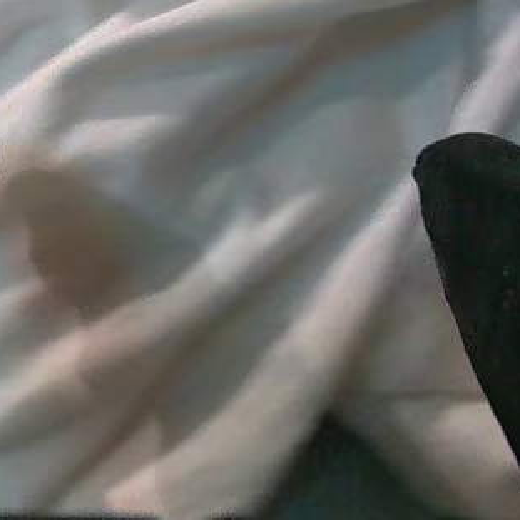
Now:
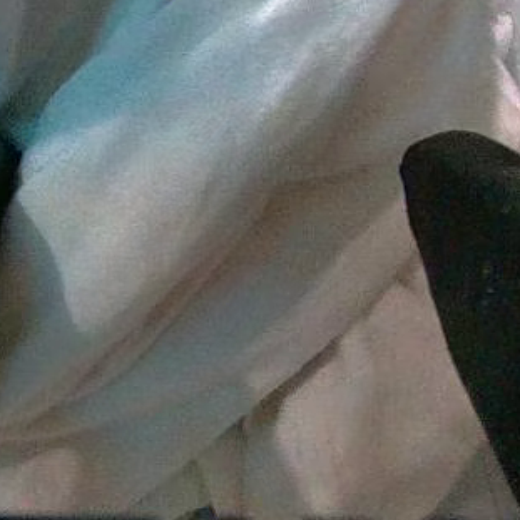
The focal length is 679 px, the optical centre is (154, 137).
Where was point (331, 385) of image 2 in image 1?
out of view
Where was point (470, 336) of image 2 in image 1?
on the gripper
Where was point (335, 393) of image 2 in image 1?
out of view
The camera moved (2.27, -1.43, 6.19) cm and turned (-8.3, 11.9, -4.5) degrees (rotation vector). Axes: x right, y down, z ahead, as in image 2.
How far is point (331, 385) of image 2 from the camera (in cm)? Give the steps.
Match in image 1: out of view, so can't triangulate
Depth by eye ≈ 12.2 cm
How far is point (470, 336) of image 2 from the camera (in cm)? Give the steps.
Match in image 1: it moves with the camera, so can't triangulate
Depth by eye ≈ 8.3 cm
